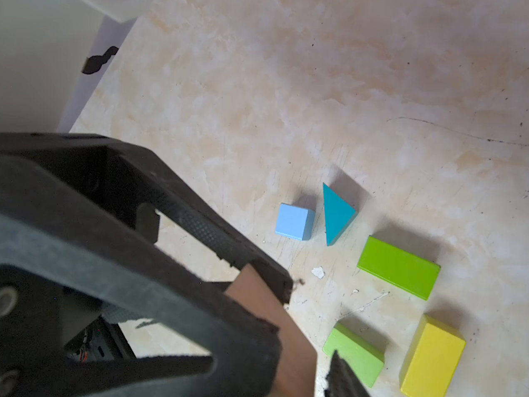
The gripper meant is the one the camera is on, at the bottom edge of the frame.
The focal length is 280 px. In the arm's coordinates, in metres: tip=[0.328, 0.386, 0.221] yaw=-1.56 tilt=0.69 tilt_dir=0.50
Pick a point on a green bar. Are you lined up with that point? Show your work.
Green bar: pixel (387, 261)
Spot straight below the gripper: (275, 378)
Error right in the image ≈ 0.038 m
Error up in the image ≈ 0.037 m
Image right, in the arm's axes = (cos(yaw), sin(yaw)) = (cos(-1.56), sin(-1.56)) = (0.011, -1.000)
Image up, in the arm's axes = (-sin(yaw), cos(yaw)) = (1.000, 0.011)
Move = error right × image right + error up × image up = 0.038 × (0.011, -1.000) + 0.037 × (1.000, 0.011) = (0.037, -0.038) m
Goal = tip + move = (0.328, 0.386) + (0.037, -0.038) = (0.365, 0.348) m
Distance to move = √(0.037² + (-0.038)²) = 0.053 m
Lined up (within 0.02 m)? 0.053 ≥ 0.02, so no
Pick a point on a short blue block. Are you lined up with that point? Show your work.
Short blue block: pixel (295, 218)
Spot straight below the gripper: (275, 378)
Error right in the image ≈ -0.044 m, after correcting for the viewing angle (in raw pixels, the point is right of the landing spot)
Error up in the image ≈ 0.075 m
Image right, in the arm's axes = (cos(yaw), sin(yaw)) = (cos(-1.56), sin(-1.56)) = (0.011, -1.000)
Image up, in the arm's axes = (-sin(yaw), cos(yaw)) = (1.000, 0.011)
Move = error right × image right + error up × image up = -0.044 × (0.011, -1.000) + 0.075 × (1.000, 0.011) = (0.075, 0.045) m
Goal = tip + move = (0.328, 0.386) + (0.075, 0.045) = (0.403, 0.431) m
Distance to move = √(0.075² + 0.045²) = 0.087 m
Lined up (within 0.02 m)? 0.087 ≥ 0.02, so no
